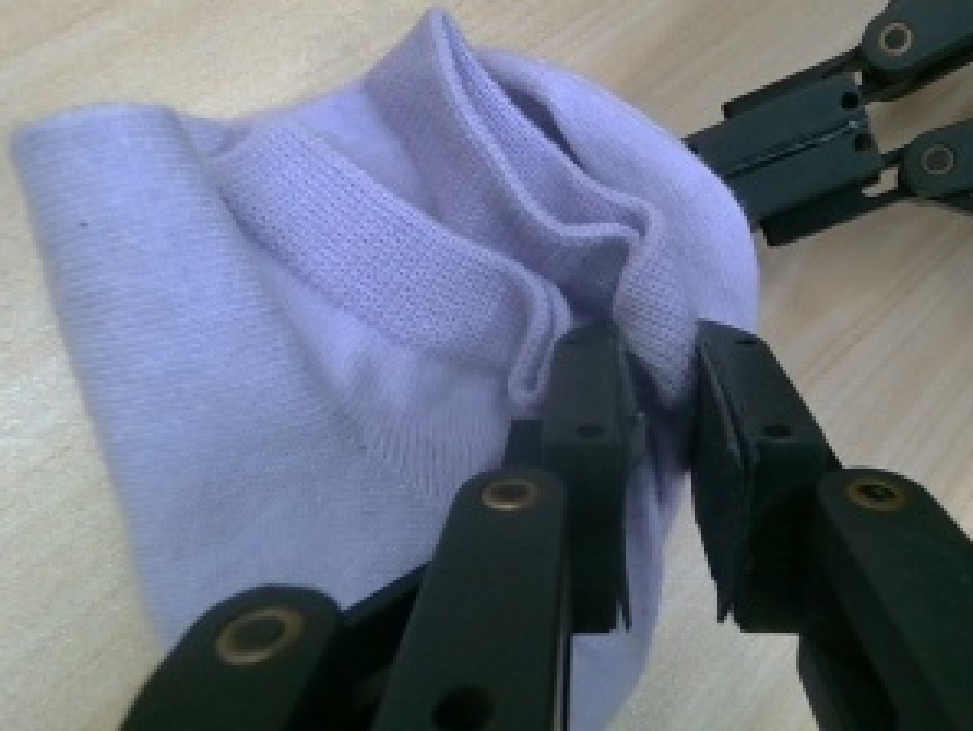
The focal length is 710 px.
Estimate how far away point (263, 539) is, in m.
0.092
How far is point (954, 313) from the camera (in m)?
0.177
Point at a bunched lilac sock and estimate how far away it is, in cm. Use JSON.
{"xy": [365, 290], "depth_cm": 9.4}
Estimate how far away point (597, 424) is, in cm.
7.4
